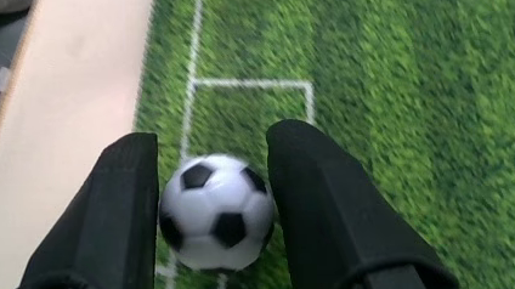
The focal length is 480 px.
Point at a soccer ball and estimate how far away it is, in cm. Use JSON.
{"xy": [216, 211], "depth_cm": 8.2}
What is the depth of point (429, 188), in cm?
10.6
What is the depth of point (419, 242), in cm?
6.2
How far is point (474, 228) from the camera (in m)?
0.101
